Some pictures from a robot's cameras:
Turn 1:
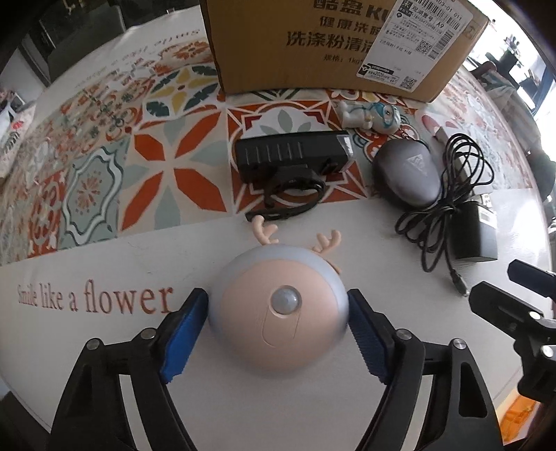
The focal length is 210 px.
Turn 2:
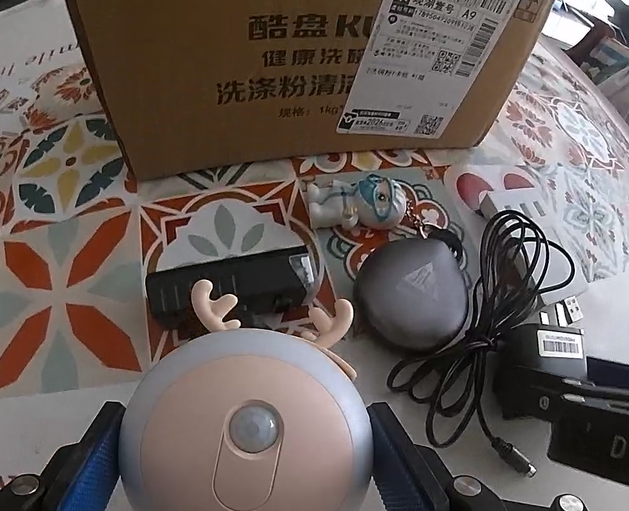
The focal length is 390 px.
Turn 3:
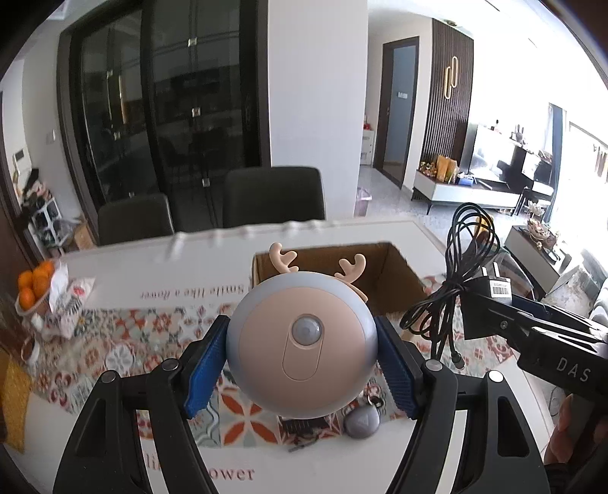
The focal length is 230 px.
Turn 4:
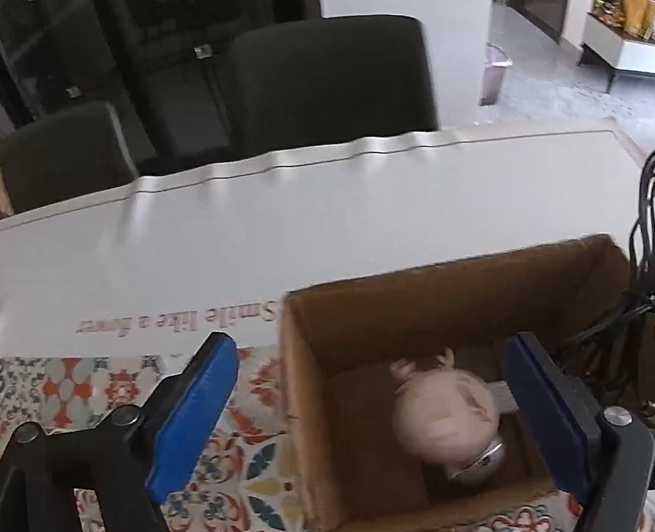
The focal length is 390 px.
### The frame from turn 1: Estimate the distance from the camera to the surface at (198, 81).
The depth is 0.164 meters.

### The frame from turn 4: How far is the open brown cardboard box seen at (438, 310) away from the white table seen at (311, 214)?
Close to 0.256 meters.

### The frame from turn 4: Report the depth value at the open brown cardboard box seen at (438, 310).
I'd say 0.265 meters.

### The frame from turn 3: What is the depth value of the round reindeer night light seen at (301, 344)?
0.088 meters or so.

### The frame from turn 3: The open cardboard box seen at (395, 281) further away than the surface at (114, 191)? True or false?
False.

